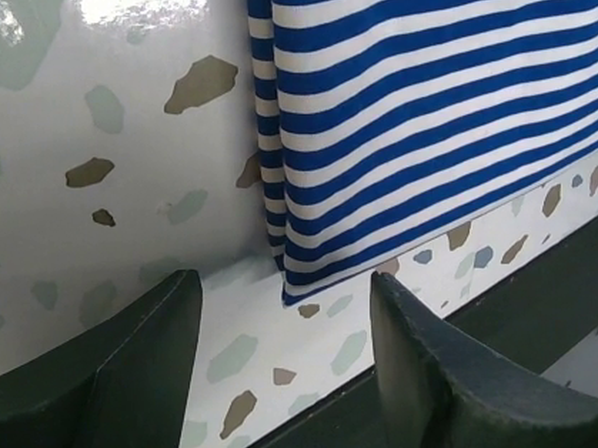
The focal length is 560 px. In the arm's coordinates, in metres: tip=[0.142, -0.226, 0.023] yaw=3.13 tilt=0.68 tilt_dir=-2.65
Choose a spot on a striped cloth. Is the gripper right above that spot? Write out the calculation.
Striped cloth: pixel (470, 7)
Spot straight below the gripper: (250, 248)
Gap right in the image ≈ 0.058 m
Gap up in the image ≈ 0.064 m
Image right, in the arm's axes = (cos(yaw), sin(yaw)) = (cos(3.13), sin(3.13)) = (-1.000, 0.012)
Image up, in the arm's axes = (-sin(yaw), cos(yaw)) = (-0.012, -1.000)
Move = gap right × image right + gap up × image up = 0.058 × (-1.000, 0.012) + 0.064 × (-0.012, -1.000) = (-0.059, -0.063) m
Goal = tip + move = (0.142, -0.226) + (-0.059, -0.063) = (0.083, -0.289) m
Distance to move = √((-0.059)² + (-0.063)²) = 0.086 m
Lined up (within 0.02 m)? 0.086 ≥ 0.02, so no
